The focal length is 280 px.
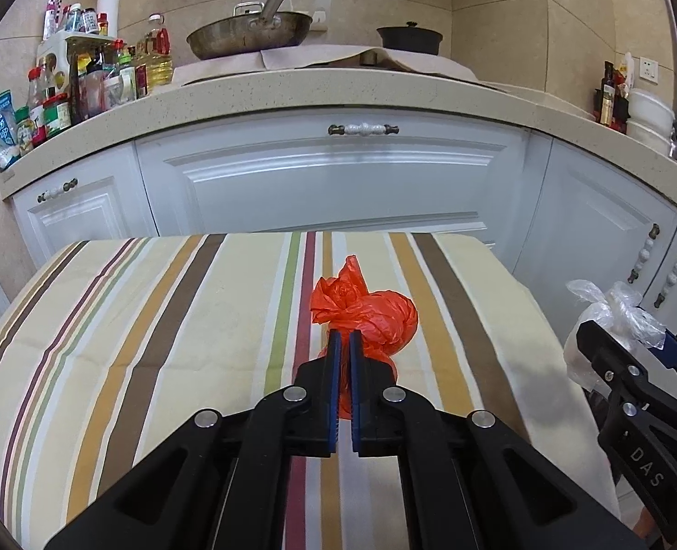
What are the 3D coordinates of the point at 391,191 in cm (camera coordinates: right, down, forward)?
(10.0, -15.8, 51.7)

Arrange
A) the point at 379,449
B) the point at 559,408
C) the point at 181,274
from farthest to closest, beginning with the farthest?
the point at 181,274 → the point at 559,408 → the point at 379,449

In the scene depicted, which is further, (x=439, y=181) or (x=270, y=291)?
(x=439, y=181)

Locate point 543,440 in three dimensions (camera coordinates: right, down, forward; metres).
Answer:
(0.150, 0.124, 0.142)

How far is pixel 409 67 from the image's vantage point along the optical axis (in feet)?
1.31

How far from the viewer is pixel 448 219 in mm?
598

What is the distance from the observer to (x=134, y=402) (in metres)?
0.17

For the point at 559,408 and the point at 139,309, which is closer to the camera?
the point at 559,408

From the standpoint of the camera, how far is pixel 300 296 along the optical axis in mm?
280

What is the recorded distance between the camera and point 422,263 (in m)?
0.32

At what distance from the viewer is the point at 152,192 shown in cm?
41.3

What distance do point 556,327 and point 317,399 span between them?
0.69 m

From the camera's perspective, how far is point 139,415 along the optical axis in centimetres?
16.3

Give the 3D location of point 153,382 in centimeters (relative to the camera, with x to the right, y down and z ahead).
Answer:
(-15.6, 9.1, 19.0)

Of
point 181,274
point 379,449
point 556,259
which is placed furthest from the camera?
point 556,259

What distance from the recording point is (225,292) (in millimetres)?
283

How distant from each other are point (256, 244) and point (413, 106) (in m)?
0.34

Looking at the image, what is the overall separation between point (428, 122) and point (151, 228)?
54.6cm

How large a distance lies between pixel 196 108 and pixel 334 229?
334 millimetres

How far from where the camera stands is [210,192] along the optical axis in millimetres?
443

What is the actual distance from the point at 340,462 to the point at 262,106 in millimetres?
441

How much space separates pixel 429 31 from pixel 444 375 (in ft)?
2.59

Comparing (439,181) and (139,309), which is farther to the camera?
(439,181)
